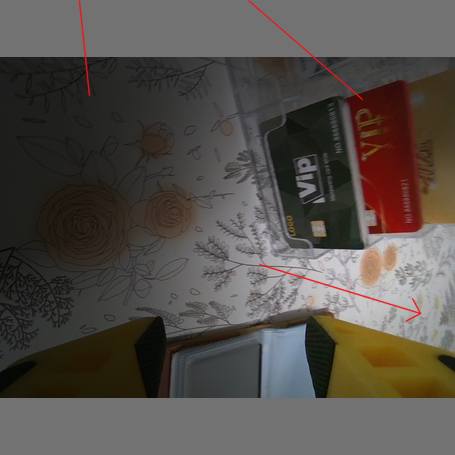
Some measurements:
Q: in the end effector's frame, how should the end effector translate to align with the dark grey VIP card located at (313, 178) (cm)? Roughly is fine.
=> 5 cm to the right; 3 cm up
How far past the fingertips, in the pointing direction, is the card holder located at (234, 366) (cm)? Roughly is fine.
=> 5 cm
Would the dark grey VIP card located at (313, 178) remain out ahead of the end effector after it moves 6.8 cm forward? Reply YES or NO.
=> YES
